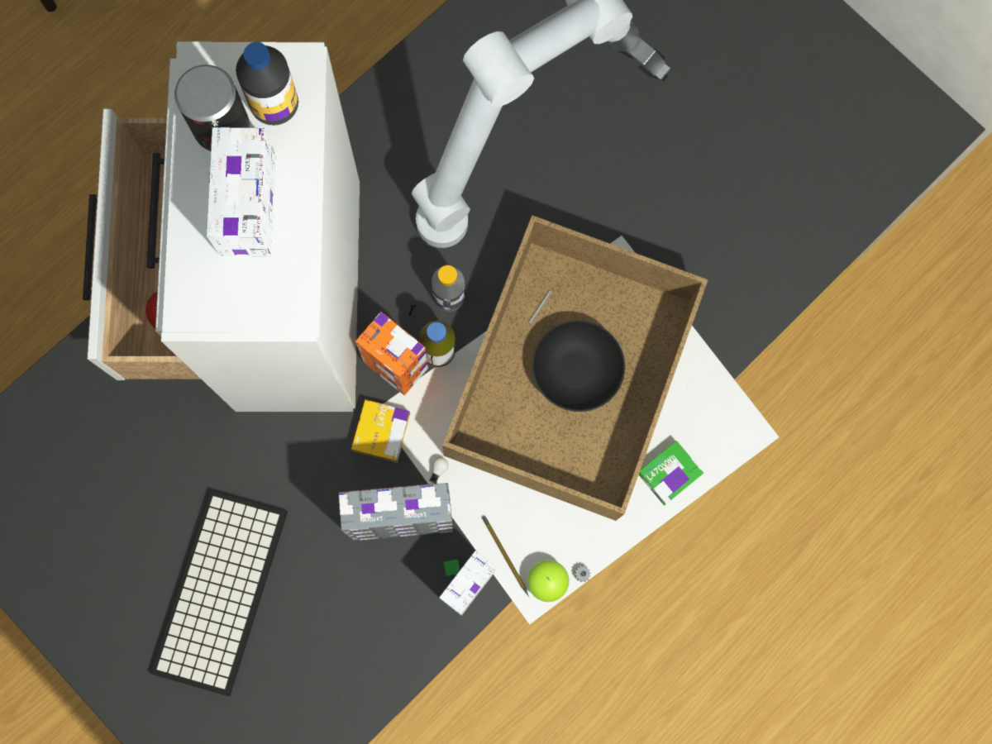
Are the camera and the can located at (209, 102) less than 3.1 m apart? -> Yes.
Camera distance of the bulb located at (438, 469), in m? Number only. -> 2.04
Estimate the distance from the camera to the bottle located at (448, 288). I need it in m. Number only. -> 2.01
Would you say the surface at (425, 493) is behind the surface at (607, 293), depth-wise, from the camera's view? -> No.
